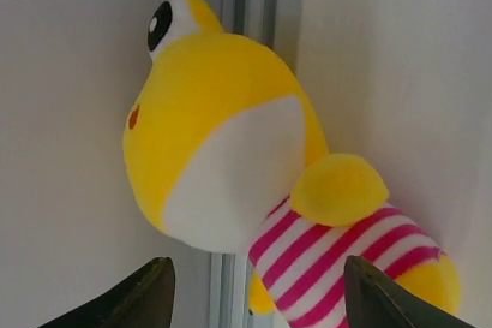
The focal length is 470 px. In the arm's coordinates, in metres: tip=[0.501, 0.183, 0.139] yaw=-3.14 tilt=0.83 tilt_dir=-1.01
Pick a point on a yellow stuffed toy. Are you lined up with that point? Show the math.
Yellow stuffed toy: at (237, 174)
Where the gripper would land if lowered straight down: (313, 238)
Gap right in the image ≈ -0.031 m
Gap up in the image ≈ 0.024 m
Image right, in the arm's axes = (cos(yaw), sin(yaw)) = (cos(-3.14), sin(-3.14)) = (-1.000, -0.002)
Image up, in the arm's axes = (-sin(yaw), cos(yaw)) = (0.002, -1.000)
Move = gap right × image right + gap up × image up = -0.031 × (-1.000, -0.002) + 0.024 × (0.002, -1.000) = (0.031, -0.024) m
Goal = tip + move = (0.501, 0.183) + (0.031, -0.024) = (0.532, 0.159) m
Distance to move = √(0.031² + (-0.024)²) = 0.039 m
Lined up (within 0.02 m)? 0.039 ≥ 0.02, so no
